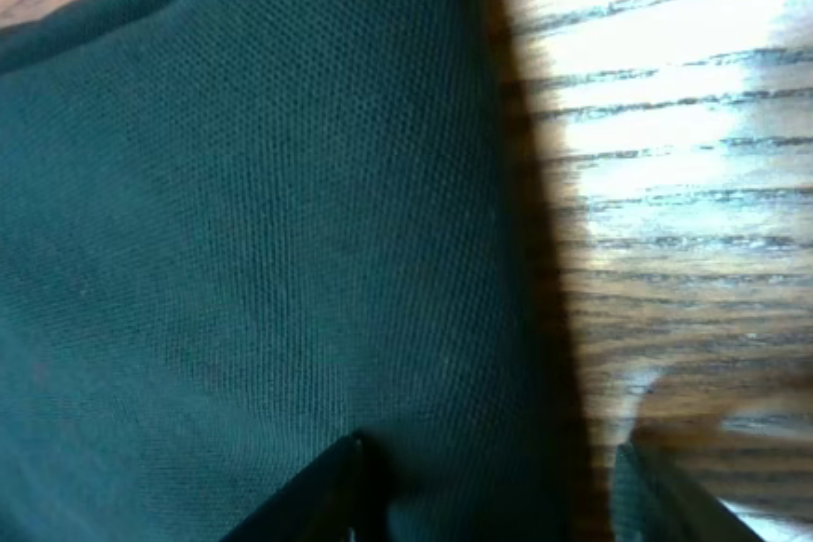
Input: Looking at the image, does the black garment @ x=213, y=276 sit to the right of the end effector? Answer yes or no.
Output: no
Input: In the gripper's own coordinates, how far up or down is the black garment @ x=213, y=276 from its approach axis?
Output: Shift 2.5 centimetres up.
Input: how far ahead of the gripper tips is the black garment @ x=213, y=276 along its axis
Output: About 1.9 centimetres, forward only.
